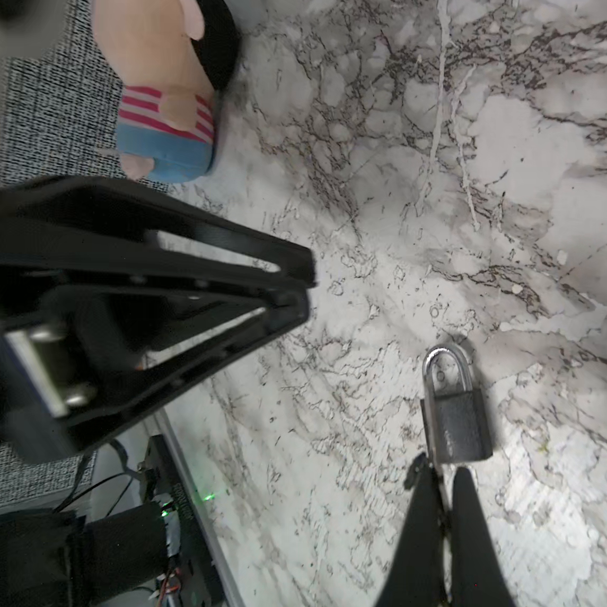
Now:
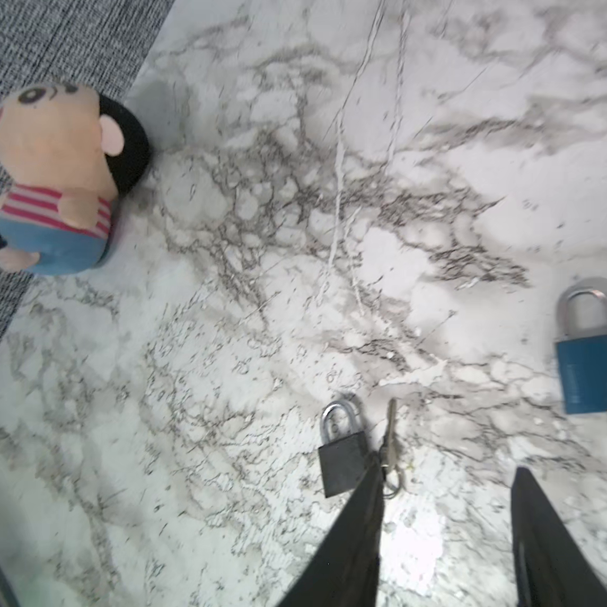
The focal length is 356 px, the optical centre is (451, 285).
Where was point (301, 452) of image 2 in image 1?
[402, 397]
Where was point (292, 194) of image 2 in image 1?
[383, 62]
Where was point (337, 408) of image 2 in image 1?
[444, 353]
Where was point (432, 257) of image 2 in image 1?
[593, 136]
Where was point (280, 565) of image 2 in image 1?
[382, 513]
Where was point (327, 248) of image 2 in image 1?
[429, 134]
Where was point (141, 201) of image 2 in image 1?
[236, 98]
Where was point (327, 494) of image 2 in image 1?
[434, 456]
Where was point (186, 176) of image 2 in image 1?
[271, 60]
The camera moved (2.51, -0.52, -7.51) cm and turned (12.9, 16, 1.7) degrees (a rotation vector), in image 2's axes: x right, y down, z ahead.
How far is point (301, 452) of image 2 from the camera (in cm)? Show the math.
Same point in image 1: (402, 397)
Lens distortion: small, but non-square pixels can throw off triangulation
Depth ≈ 23.8 cm
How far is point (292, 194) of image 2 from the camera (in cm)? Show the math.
Same point in image 1: (383, 62)
Lens distortion: small, but non-square pixels can throw off triangulation
Depth ≈ 29.8 cm
